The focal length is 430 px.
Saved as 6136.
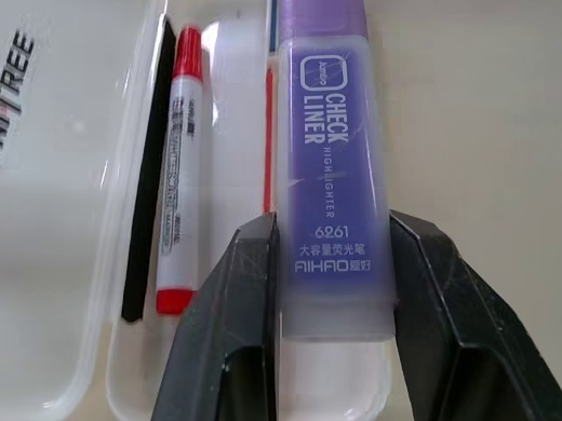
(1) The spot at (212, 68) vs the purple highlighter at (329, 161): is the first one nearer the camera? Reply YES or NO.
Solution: NO.
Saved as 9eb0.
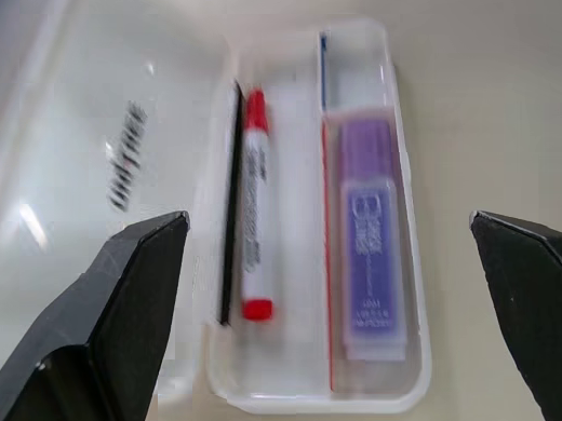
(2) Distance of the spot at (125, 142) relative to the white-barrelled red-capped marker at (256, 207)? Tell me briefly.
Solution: 6.7 cm
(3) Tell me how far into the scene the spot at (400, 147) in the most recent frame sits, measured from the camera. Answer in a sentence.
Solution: That's 20.0 cm.
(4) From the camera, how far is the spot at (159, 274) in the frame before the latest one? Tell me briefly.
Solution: Close to 15.0 cm.
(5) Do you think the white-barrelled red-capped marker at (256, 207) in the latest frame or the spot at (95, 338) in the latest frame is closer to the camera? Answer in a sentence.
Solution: The spot at (95, 338) in the latest frame is closer to the camera.
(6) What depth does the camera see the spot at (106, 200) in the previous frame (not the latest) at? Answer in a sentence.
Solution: That's 16.1 cm.
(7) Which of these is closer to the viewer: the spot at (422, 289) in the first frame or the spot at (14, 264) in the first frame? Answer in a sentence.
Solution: The spot at (422, 289) in the first frame is nearer the lens.
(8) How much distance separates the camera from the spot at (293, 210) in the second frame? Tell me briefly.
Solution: Looks like 20.8 cm.
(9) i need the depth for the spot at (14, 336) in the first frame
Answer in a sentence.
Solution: It's roughly 12.8 cm from the lens.
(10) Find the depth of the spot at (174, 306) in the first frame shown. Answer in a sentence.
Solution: The camera is 14.5 cm from the spot at (174, 306) in the first frame shown.
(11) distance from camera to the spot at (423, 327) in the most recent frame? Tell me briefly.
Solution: Around 17.1 cm.
